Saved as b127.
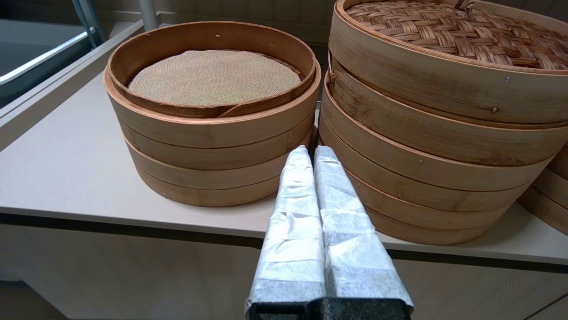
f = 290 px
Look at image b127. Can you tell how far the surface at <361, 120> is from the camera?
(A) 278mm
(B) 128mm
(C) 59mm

(A)

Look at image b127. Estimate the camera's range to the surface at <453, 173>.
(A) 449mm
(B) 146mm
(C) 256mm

(C)

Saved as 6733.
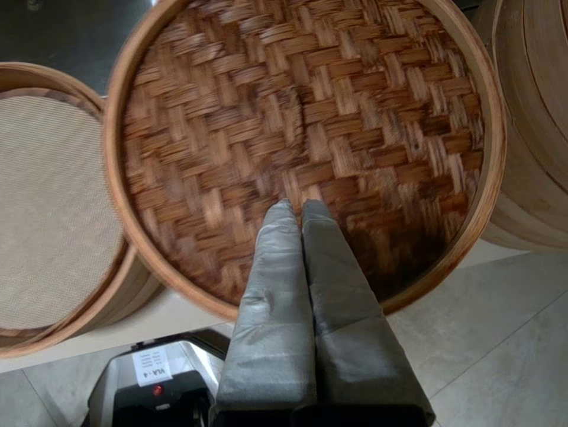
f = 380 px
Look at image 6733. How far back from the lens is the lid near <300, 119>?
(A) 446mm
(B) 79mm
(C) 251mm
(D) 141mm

(C)

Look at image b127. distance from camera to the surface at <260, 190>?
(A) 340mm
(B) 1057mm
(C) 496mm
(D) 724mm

(A)

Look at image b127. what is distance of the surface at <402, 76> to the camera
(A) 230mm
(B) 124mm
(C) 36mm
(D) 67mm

(A)

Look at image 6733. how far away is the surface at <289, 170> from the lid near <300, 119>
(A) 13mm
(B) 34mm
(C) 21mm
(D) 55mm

(B)

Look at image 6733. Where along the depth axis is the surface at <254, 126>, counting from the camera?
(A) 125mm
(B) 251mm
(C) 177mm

(B)

